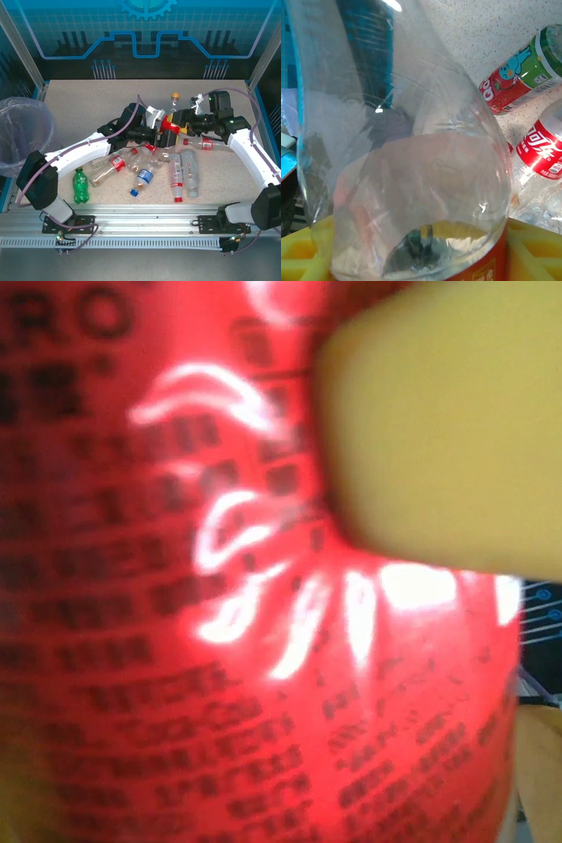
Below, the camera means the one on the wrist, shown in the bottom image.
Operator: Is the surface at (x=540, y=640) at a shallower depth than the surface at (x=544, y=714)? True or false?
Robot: false
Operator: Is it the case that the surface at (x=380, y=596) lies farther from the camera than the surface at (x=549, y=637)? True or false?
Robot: false
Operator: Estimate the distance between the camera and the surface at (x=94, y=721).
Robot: 2.0 in
